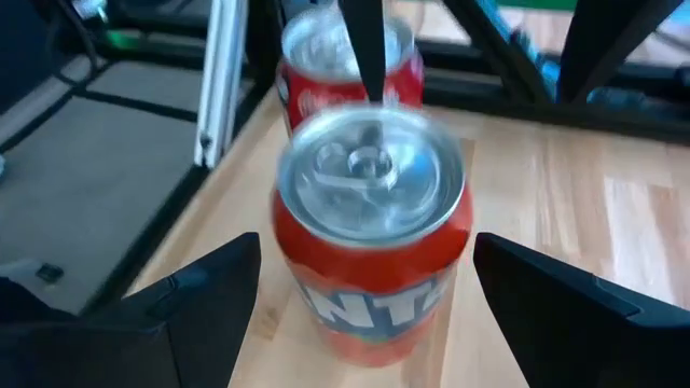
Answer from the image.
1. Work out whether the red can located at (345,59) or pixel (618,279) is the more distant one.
pixel (618,279)
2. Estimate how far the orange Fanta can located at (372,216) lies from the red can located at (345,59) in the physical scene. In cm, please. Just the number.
7.2
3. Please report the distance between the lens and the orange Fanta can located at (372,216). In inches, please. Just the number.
3.6
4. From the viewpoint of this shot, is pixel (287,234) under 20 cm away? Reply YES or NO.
YES
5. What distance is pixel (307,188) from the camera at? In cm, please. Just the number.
9.8
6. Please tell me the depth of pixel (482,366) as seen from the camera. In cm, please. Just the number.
17.7
